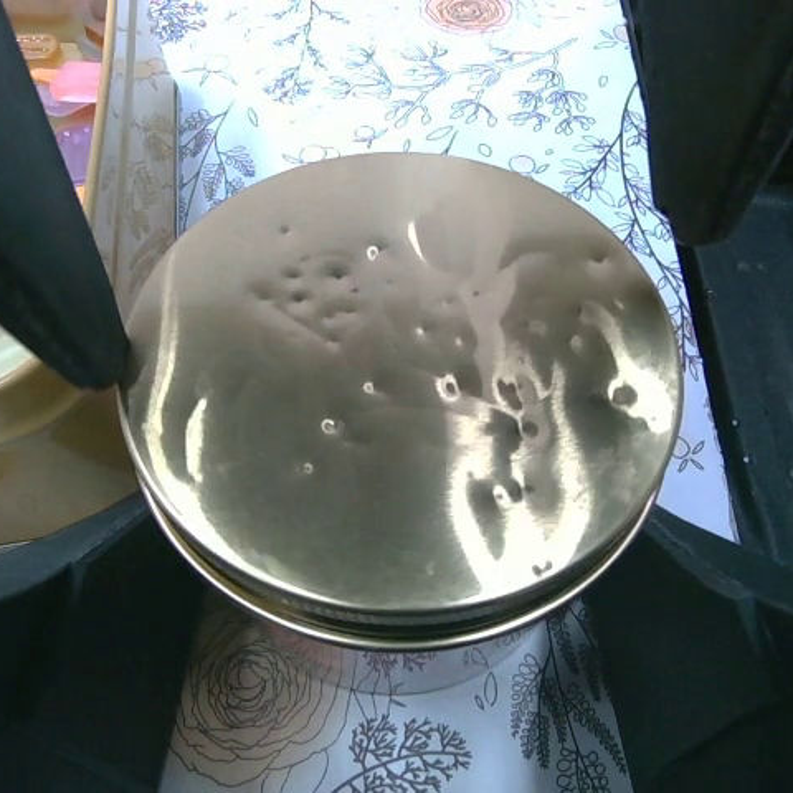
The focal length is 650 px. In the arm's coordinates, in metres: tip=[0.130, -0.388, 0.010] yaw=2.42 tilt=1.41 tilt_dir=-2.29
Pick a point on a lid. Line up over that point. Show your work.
Lid: pixel (403, 395)
Where the gripper would land: (394, 481)
Error right in the image ≈ 0.001 m
Error up in the image ≈ -0.015 m (measured in the arm's xy plane; from this camera angle, the point appears above the landing spot)
Image right, in the arm's axes = (cos(yaw), sin(yaw)) = (cos(2.42), sin(2.42)) = (-0.751, 0.661)
Image up, in the arm's axes = (-sin(yaw), cos(yaw)) = (-0.661, -0.751)
Move = error right × image right + error up × image up = 0.001 × (-0.751, 0.661) + (-0.015) × (-0.661, -0.751) = (0.009, 0.012) m
New position = tip + move = (0.130, -0.388) + (0.009, 0.012) = (0.139, -0.376) m
Distance to move = √(0.009² + 0.012²) = 0.015 m
Lined up before the move (within 0.02 m)? 0.015 < 0.02, so yes
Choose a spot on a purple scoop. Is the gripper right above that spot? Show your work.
Purple scoop: pixel (73, 139)
Where the gripper would land: (394, 481)
Error right in the image ≈ -0.099 m
Error up in the image ≈ 0.107 m
Image right, in the arm's axes = (cos(yaw), sin(yaw)) = (cos(2.42), sin(2.42)) = (-0.751, 0.661)
Image up, in the arm's axes = (-sin(yaw), cos(yaw)) = (-0.661, -0.751)
Move = error right × image right + error up × image up = -0.099 × (-0.751, 0.661) + 0.107 × (-0.661, -0.751) = (0.004, -0.146) m
New position = tip + move = (0.130, -0.388) + (0.004, -0.146) = (0.134, -0.534) m
Distance to move = √(0.004² + (-0.146)²) = 0.146 m
Lined up (within 0.02 m)? 0.146 ≥ 0.02, so no
